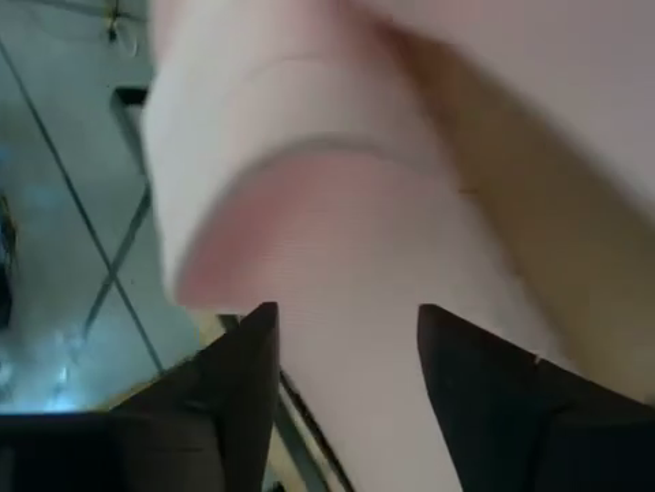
[INFO] distance the surface at (21,212) to the surface at (36,353): 4ft
[INFO] less depth (the surface at (632,468) vs the surface at (530,171)): The surface at (632,468)
[INFO] depth of the surface at (93,28): 7ft
[INFO] the surface at (21,212) observed depth: 11ft
[INFO] farther from camera (the surface at (66,257) vs the surface at (67,111)): The surface at (66,257)
[INFO] distance camera to the surface at (36,353): 12ft
[INFO] real distance the surface at (632,468) to the surface at (66,257): 11ft
